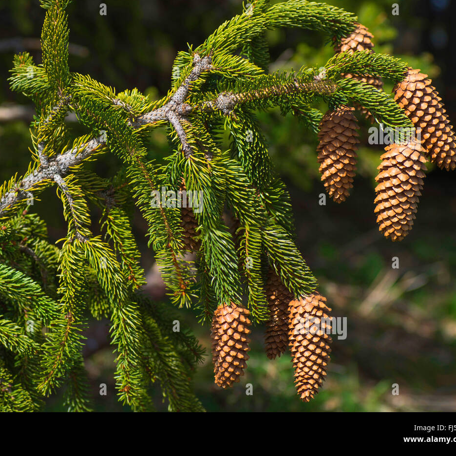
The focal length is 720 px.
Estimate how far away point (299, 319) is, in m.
0.75
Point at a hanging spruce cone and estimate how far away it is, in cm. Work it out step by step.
Position in the image: (309, 342)
Edges: (309, 295), (310, 399)
Span in pixels = sqrt((310 - 309)**2 + (399 - 295)**2) = 104 px
True span ~ 10.8 cm
Distance = focal length * true span / span in pixels = 720 * 10.8 / 104 = 74.8 cm
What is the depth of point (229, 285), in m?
0.73
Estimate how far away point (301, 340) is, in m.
0.74
